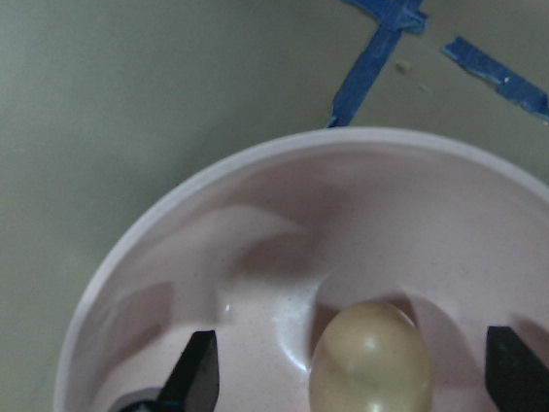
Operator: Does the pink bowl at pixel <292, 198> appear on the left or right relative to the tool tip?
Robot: Left
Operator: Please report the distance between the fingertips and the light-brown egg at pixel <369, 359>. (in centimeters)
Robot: 1.5 centimeters
